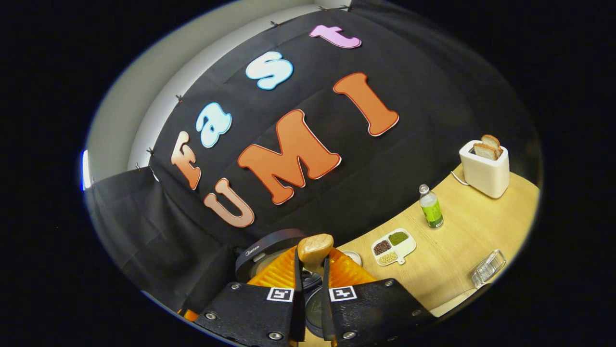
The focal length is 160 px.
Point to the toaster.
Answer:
(485, 169)

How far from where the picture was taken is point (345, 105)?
52.9 centimetres

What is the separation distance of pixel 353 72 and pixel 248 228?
1.02 m

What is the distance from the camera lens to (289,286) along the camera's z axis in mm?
72

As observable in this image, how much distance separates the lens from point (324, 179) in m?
0.62

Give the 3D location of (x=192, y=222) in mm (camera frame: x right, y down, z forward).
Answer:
(-813, 360, 777)

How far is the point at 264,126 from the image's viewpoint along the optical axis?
0.58 metres

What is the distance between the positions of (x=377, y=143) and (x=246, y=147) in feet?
1.81

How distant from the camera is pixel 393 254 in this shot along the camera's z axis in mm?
420

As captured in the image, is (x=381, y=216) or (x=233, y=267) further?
(x=233, y=267)

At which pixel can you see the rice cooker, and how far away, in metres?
(269, 248), 0.230 metres

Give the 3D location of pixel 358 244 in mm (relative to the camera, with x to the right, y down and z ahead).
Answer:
(226, 360, 629)

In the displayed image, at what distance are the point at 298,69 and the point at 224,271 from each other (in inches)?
50.97

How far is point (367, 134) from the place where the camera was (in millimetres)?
554

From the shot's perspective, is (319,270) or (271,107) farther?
(271,107)

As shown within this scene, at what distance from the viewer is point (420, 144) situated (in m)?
0.53

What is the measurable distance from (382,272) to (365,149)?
53.4 centimetres

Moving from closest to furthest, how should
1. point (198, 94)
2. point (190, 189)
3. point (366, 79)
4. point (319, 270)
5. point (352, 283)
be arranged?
point (352, 283)
point (319, 270)
point (366, 79)
point (198, 94)
point (190, 189)

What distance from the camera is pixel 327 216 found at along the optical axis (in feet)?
2.22
